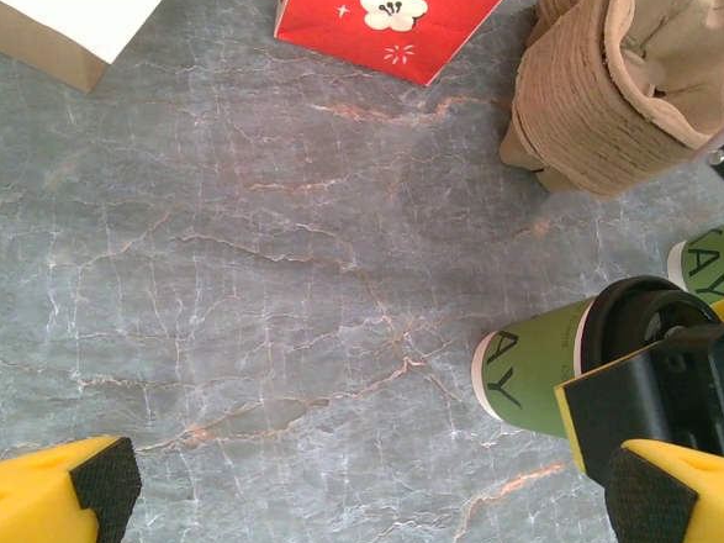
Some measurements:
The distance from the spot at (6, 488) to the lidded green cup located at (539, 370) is twenty-three centimetres.
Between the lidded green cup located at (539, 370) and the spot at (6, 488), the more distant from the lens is the lidded green cup located at (539, 370).
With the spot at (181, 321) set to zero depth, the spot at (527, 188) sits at twelve centimetres.
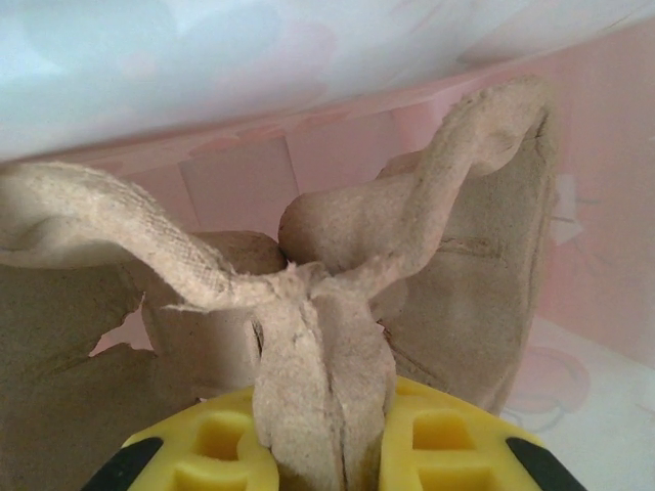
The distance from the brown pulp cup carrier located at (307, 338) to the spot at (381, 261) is two centimetres.
